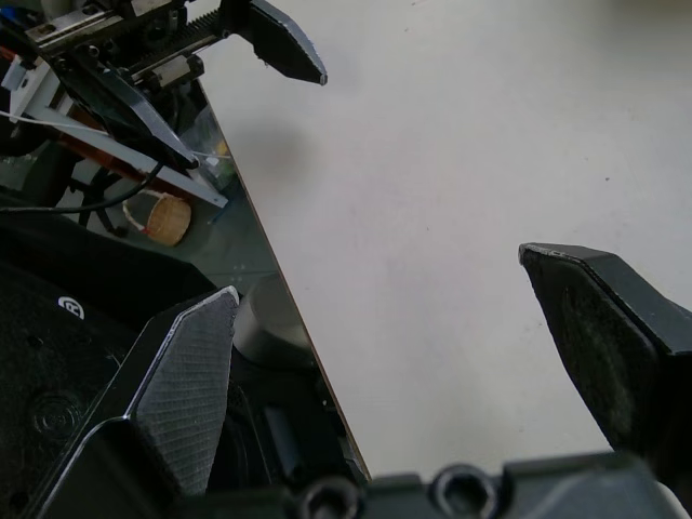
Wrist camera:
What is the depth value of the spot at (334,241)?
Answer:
23 centimeters
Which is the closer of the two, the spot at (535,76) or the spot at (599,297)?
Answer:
The spot at (599,297)
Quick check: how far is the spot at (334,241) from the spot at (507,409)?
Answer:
12 centimeters
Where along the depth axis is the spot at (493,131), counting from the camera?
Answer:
21 centimeters
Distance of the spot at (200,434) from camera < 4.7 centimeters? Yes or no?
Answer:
No
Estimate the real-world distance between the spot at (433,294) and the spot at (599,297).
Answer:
12 centimeters
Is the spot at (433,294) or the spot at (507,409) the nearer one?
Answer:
The spot at (507,409)
